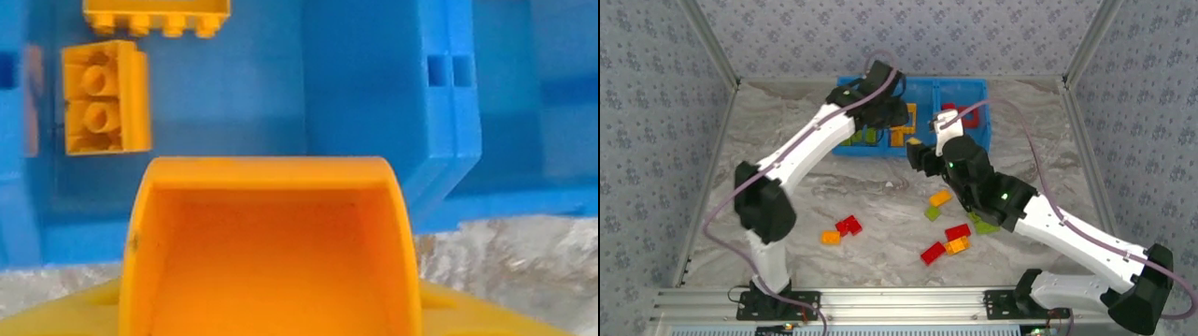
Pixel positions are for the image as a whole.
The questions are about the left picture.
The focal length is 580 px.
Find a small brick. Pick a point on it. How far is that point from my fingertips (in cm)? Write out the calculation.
Where the fingertips would meet: at (268, 305), depth ~ 9.3 cm
Small brick: at (103, 97), depth ~ 25.3 cm
Forward = object depth - fingertip depth = 25.3 - 9.3 = 16.0 cm
Right of the fingertips ~ -7.0 cm
Down from the fingertips ~ -3.1 cm
Total distance = sqrt(forward**2 + right**2 + down**2) = sqrt(16.0**2 + (-7.0)**2 + (-3.1)**2) = 17.7 cm
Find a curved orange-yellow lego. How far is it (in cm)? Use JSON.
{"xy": [268, 280], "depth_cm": 7.5}
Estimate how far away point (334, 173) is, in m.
0.07
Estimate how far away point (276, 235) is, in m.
0.08
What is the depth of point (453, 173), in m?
0.21
